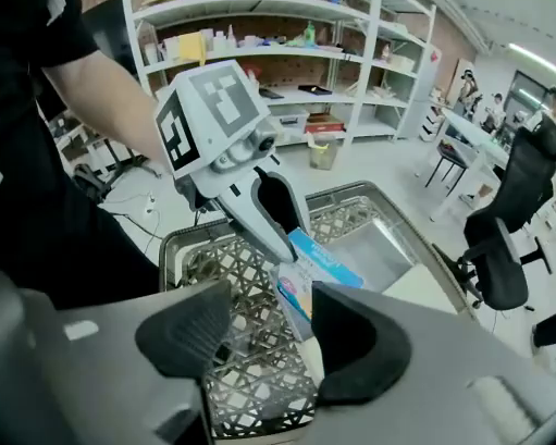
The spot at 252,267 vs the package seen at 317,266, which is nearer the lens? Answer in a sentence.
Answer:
Out of the spot at 252,267 and the package seen at 317,266, closest to the camera is the package seen at 317,266.
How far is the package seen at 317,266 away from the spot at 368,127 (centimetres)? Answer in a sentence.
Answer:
Measured point to point, the package seen at 317,266 and the spot at 368,127 are 249.5 cm apart.
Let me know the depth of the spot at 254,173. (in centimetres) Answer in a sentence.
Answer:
From where the picture was taken, the spot at 254,173 is about 14.7 cm away.
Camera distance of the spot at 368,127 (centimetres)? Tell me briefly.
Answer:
The depth at the spot at 368,127 is 189.2 cm.
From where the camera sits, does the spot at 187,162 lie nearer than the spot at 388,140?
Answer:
Yes.
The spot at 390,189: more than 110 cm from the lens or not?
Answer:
Yes.
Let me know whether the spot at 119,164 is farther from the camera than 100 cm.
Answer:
Yes.
